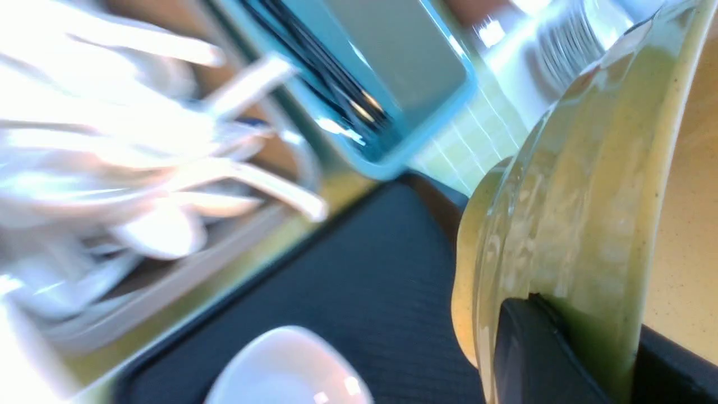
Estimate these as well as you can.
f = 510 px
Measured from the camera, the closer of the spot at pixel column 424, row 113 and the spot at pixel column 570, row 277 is the spot at pixel column 570, row 277.
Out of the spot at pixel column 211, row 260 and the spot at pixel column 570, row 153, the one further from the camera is the spot at pixel column 211, row 260.
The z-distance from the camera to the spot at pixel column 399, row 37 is 58.1cm.
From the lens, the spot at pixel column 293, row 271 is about 44.9cm away.
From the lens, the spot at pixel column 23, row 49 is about 30.6cm away.
